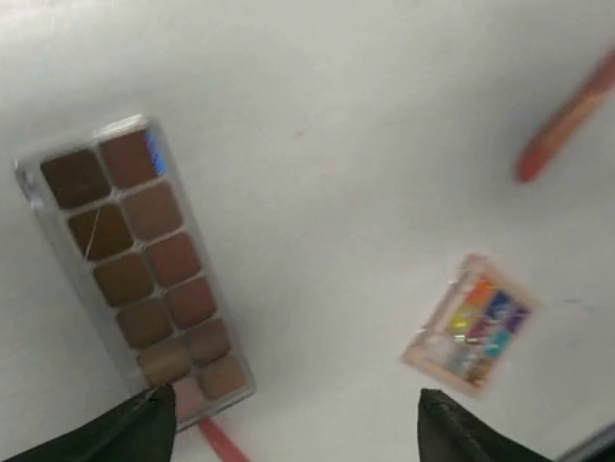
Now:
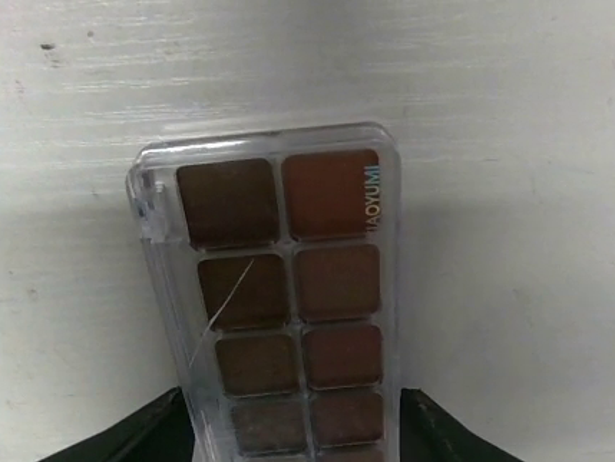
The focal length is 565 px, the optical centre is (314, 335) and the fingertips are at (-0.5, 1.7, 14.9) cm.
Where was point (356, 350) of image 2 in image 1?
[179, 253]
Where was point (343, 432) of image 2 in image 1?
[193, 313]
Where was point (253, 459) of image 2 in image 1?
[142, 351]
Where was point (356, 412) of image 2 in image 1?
[196, 296]
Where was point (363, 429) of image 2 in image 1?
[204, 307]
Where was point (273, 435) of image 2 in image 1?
[149, 328]
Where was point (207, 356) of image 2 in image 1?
[89, 281]
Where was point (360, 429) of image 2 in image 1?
[203, 307]
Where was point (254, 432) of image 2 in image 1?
[136, 329]
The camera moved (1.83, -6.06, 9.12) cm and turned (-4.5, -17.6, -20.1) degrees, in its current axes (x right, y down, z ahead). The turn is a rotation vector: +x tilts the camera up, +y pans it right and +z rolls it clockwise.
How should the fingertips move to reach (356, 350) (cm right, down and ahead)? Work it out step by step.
Match in image 1: (179, 253)
Lens distortion: small
With the camera's turn undone = (179, 253) rotated by (4.5, 17.6, 20.1) degrees = (395, 198)
Parallax in y = 198 − 350 = -152 px
Pixels from centre = 198 − 335 = -137 px
Depth = (focal length × move down − pixels from centre × move ahead) / parallax = (565 × (-6.06) − (-137) × 9.12) / (-152) = (-3423.9 − (-1249.44)) / (-152) = -2174.46 / (-152) = 14.3 cm
Right of the camera = (x − centre x) × depth / focal length = (356 − 314) × 14.3 / 565 = 1.1 cm
Down from the camera = (y − centre y) × depth / focal length = (350 − 335) × 14.3 / 565 = 0.4 cm
Offset = (right, down, depth) − fingertips = (1.1, 0.4, 14.3) − (-0.5, 1.7, 14.9) = (1.6, -1.3, -0.6) cm
Is that point where the fingertips would close? maybe
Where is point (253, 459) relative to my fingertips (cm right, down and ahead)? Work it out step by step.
Match in image 1: (142, 351)
Lens distortion: small
With the camera's turn undone = (142, 351) rotated by (4.5, 17.6, 20.1) degrees = (329, 279)
Parallax in y = 279 − 459 = -180 px
Pixels from centre = 279 − 335 = -56 px
Depth = (focal length × move down − pixels from centre × move ahead) / parallax = (565 × (-6.06) − (-56) × 9.12) / (-180) = (-3423.9 − (-510.72)) / (-180) = -2913.18 / (-180) = 16.2 cm
Right of the camera = (x − centre x) × depth / focal length = (253 − 314) × 16.2 / 565 = -1.7 cm
Down from the camera = (y − centre y) × depth / focal length = (459 − 335) × 16.2 / 565 = 3.6 cm
Offset = (right, down, depth) − fingertips = (-1.7, 3.6, 16.2) − (-0.5, 1.7, 14.9) = (-1.2, 1.9, 1.3) cm
Is that point where the fingertips would close? no
